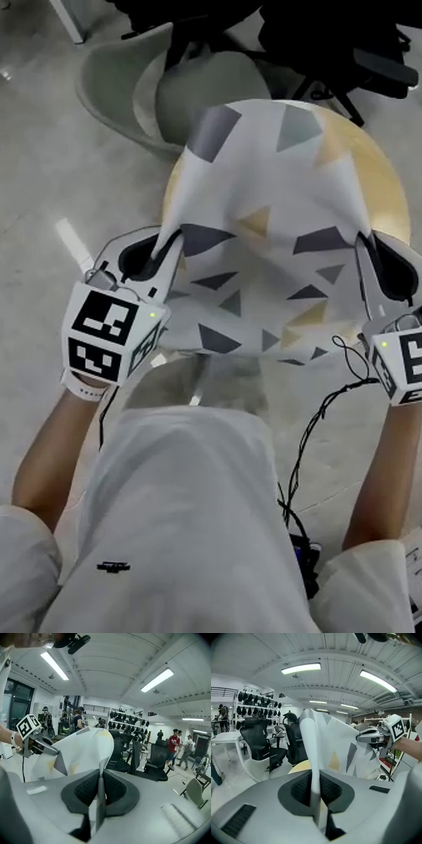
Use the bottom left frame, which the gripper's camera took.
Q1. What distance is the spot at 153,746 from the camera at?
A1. ~1.397 m

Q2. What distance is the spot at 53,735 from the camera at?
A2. ~2.124 m

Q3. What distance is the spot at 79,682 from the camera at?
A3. ~1.769 m

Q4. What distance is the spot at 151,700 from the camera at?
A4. ~2.522 m

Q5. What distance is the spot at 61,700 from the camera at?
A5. ~3.270 m

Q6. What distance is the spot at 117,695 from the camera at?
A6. ~2.861 m

